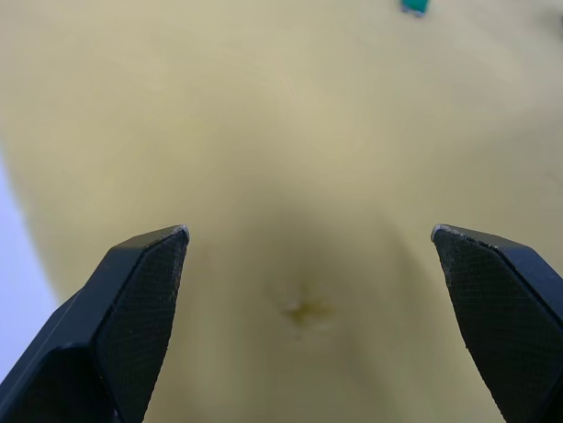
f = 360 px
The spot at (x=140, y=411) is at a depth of 7.1 centimeters.
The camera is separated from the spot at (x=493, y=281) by 7.4 centimeters.
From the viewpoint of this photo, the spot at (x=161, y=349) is 8.2 centimeters away.
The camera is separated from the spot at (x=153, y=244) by 7.8 centimeters.
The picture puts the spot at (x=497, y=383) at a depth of 7.3 centimeters.
